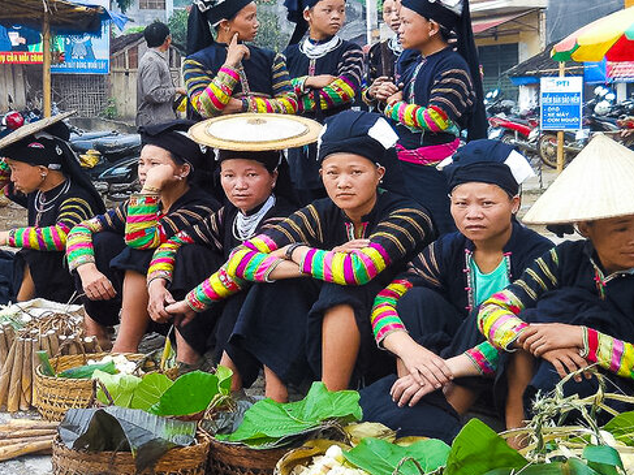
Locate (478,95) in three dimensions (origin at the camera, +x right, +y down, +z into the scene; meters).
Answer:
(0.79, -0.70, 5.10)

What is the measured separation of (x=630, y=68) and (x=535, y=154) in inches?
245

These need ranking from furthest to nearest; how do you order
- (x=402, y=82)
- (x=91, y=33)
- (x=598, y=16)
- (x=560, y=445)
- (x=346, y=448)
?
(x=598, y=16) → (x=91, y=33) → (x=402, y=82) → (x=346, y=448) → (x=560, y=445)

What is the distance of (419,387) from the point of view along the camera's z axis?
349cm

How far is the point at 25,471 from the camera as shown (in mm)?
3730

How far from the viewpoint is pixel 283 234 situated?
4.25 meters

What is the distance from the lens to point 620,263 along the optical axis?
10.7ft

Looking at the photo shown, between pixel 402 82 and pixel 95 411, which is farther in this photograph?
pixel 402 82

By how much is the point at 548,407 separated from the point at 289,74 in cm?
341

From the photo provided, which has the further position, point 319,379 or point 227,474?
point 319,379

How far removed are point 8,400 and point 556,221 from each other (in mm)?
2588

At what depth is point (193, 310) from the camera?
14.9ft

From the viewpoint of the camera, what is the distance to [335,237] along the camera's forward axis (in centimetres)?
429

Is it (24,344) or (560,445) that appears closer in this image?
(560,445)

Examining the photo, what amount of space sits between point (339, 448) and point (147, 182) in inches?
87.0

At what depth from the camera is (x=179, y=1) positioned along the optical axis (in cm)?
5407

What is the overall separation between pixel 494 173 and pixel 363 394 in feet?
3.00

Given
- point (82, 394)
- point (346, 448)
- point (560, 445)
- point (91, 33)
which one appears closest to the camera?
point (560, 445)

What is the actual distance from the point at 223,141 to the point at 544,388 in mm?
1916

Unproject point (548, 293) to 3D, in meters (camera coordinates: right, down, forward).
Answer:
(0.77, 0.19, 3.43)

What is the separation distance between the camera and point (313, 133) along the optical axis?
15.0 feet

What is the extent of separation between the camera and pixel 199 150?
5.18 meters

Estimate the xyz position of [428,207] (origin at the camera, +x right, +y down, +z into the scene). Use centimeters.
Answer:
(53, -14, 488)
